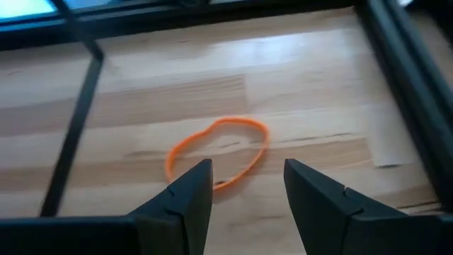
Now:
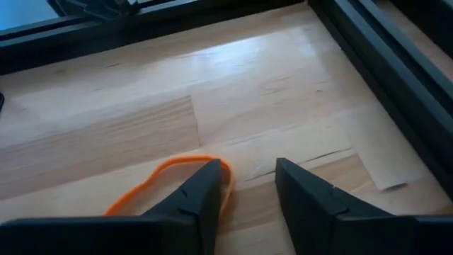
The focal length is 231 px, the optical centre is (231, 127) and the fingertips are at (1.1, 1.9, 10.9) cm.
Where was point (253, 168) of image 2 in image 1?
[285, 136]
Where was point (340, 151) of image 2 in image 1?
[352, 135]
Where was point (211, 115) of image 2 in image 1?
[257, 92]
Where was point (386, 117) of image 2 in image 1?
[397, 114]
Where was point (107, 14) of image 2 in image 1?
[188, 1]
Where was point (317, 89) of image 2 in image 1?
[346, 84]
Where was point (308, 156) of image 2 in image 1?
[328, 133]
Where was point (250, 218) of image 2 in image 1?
[278, 168]
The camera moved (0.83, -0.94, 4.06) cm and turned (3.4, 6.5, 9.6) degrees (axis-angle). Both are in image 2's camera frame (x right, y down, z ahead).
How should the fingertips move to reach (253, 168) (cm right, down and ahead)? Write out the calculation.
Match in image 1: (285, 136)
Lens distortion: small
Corrected for the turn = (285, 136) rotated by (-3.4, -6.5, -9.6) degrees = (260, 143)
Disparity in y = 143 − 168 = -25 px
Pixels from centre = 143 − 127 = 16 px
Depth = (focal length × move down − pixels from centre × move ahead) ÷ disparity = (231 × (-0.94) − 16 × 4.06) ÷ (-25) = (-217.14 − 64.96) ÷ (-25) = -282.1 ÷ (-25) = 11.3 cm
Right of the camera = (x − centre x) × depth ÷ focal length = (253 − 231) × 11.3 ÷ 231 = 1.1 cm
Down from the camera = (y − centre y) × depth ÷ focal length = (168 − 127) × 11.3 ÷ 231 = 2.0 cm
Offset = (right, down, depth) − fingertips = (1.1, 2.0, 11.3) − (1.1, 1.9, 10.9) = (0.0, 0.1, 0.4) cm
Would closing now pinch that exact spot? yes
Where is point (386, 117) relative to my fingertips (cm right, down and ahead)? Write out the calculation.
Match in image 1: (397, 114)
Lens distortion: small
Corrected for the turn = (397, 114) rotated by (-3.4, -6.5, -9.6) degrees = (357, 105)
Disparity in x = 357 − 386 = -29 px
Pixels from centre = 357 − 231 = 126 px
Depth = (focal length × move right − pixels from centre × move ahead) ÷ disparity = (231 × 0.83 − 126 × 4.06) ÷ (-29) = (191.73 − 511.56) ÷ (-29) = -319.83 ÷ (-29) = 11.0 cm
Right of the camera = (x − centre x) × depth ÷ focal length = (386 − 231) × 11.0 ÷ 231 = 7.4 cm
Down from the camera = (y − centre y) × depth ÷ focal length = (117 − 127) × 11.0 ÷ 231 = -0.5 cm
Offset = (right, down, depth) − fingertips = (7.4, -0.5, 11.0) − (1.1, 1.9, 10.9) = (6.3, -2.4, 0.1) cm
Would closing now pinch that exact spot? no
